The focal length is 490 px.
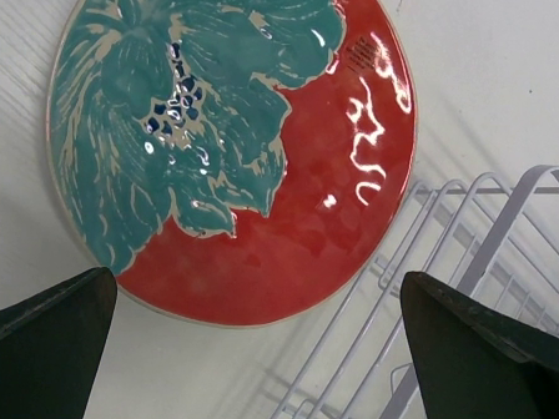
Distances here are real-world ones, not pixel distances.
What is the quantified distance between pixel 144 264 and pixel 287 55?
14.1 centimetres

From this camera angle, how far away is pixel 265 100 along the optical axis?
10.95 inches

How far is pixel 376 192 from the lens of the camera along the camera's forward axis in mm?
306

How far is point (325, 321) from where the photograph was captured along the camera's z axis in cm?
33.0

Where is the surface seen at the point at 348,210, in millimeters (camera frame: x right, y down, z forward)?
(43, 0, 303)

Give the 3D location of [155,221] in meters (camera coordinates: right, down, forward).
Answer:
(-0.065, 0.006, 0.256)

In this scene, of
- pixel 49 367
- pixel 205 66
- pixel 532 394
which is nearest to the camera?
pixel 532 394

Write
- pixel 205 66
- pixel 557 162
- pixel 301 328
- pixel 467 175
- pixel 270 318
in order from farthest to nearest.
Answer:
pixel 557 162
pixel 467 175
pixel 301 328
pixel 270 318
pixel 205 66

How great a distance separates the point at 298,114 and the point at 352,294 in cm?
13.0

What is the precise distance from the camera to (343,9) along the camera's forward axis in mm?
280

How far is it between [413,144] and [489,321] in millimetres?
224

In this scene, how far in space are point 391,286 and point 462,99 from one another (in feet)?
0.496

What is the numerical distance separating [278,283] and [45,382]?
19.1 cm

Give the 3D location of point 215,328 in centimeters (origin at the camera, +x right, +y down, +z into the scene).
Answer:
(-3.9, 7.2, 29.3)

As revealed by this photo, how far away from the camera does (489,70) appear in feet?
1.206

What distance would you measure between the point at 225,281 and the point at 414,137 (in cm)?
14.8

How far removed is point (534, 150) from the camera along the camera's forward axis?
405 millimetres

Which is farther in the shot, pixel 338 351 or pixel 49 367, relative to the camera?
pixel 338 351

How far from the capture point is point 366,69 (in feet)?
0.968

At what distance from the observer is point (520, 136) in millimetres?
395

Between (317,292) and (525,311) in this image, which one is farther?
(525,311)

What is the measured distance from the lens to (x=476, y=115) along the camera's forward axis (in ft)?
1.206

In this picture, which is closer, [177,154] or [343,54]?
[177,154]
